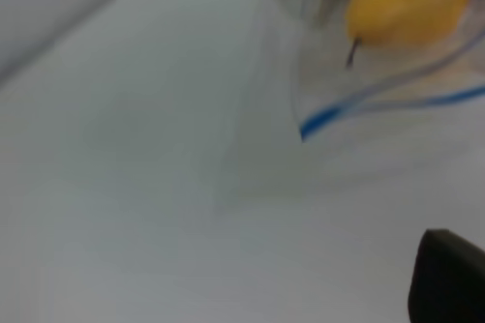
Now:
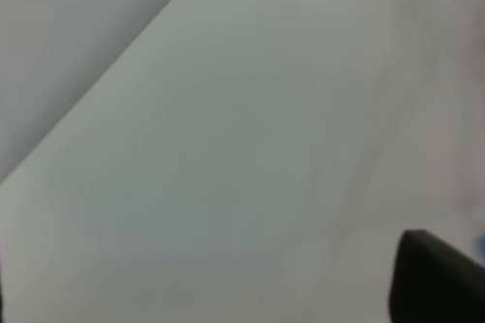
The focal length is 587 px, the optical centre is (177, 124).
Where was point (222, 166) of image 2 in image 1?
[181, 101]
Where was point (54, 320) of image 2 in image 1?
[76, 174]
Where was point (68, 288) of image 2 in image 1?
[86, 157]
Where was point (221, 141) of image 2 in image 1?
[181, 89]
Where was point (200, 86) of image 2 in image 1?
[173, 61]
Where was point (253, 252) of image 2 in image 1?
[194, 140]
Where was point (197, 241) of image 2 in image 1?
[167, 134]
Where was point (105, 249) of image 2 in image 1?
[111, 137]
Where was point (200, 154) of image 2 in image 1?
[170, 94]
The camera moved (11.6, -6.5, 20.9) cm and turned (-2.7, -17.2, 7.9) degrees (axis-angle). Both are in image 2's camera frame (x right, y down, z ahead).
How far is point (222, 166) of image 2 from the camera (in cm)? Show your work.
In image 1: (181, 101)
Lens distortion: small
With the camera's turn undone = (181, 101) rotated by (2.7, 17.2, -7.9) degrees = (357, 58)
Disparity in x = 357 - 222 = 135 px
Pixels from centre = 357 - 177 = 180 px
Depth = (focal length · move right - pixels from centre · move ahead) / disparity = (587 · 11.6 - 180 · 20.9) / 135 = (6809.2 - 3762) / 135 = 3047.2 / 135 = 22.6 cm
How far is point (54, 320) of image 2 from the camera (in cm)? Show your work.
In image 1: (76, 174)
Lens distortion: small
With the camera's turn undone = (76, 174) rotated by (2.7, 17.2, -7.9) degrees = (259, 147)
Disparity in x = 259 - 54 = 205 px
Pixels from centre = 259 - 177 = 82 px
Depth = (focal length · move right - pixels from centre · move ahead) / disparity = (587 · 11.6 - 82 · 20.9) / 205 = (6809.2 - 1713.8) / 205 = 5095.4 / 205 = 24.9 cm
